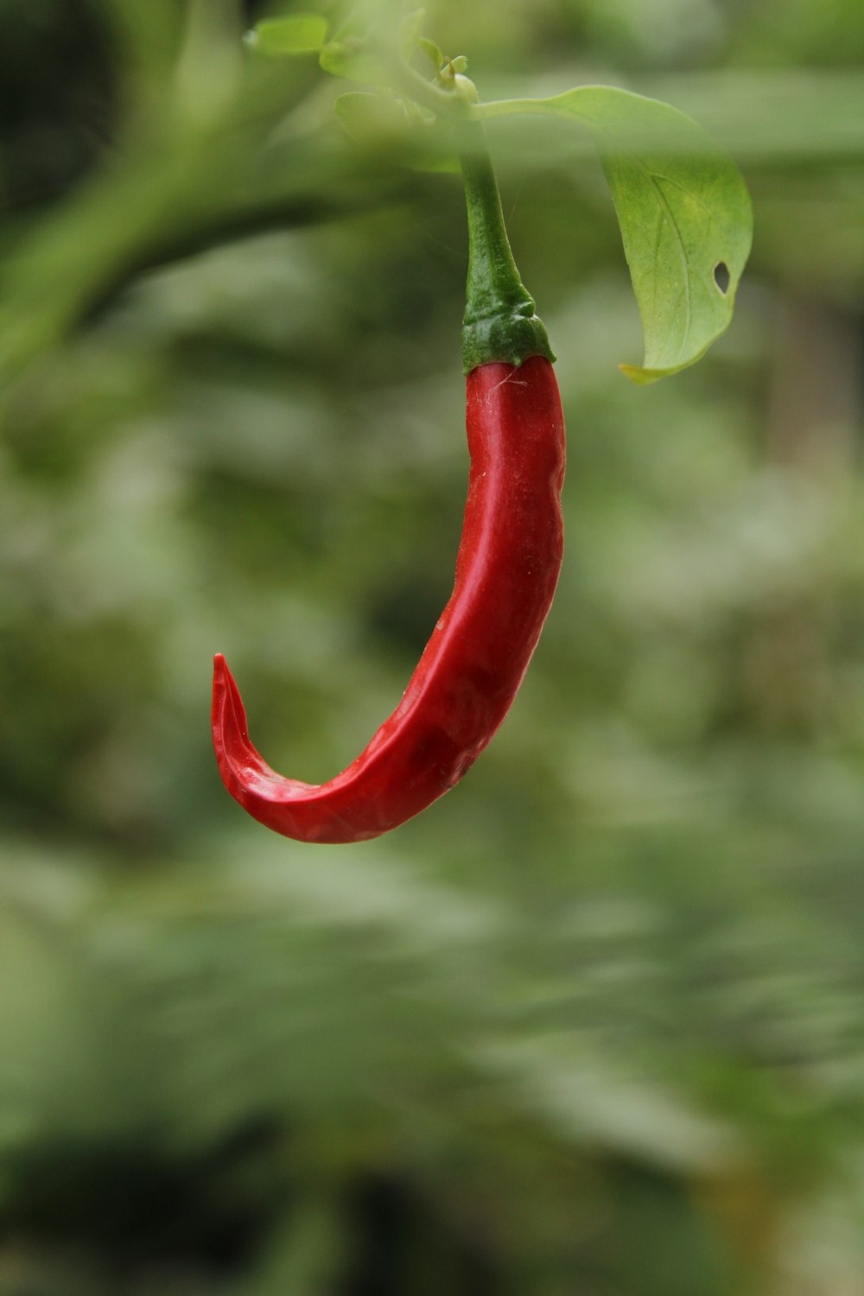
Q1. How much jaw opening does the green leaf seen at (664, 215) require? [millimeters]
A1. 14 millimeters

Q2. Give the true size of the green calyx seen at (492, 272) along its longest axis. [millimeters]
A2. 28 millimeters

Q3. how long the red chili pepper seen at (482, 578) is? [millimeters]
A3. 83 millimeters

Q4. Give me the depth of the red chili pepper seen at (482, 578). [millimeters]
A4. 246 millimeters

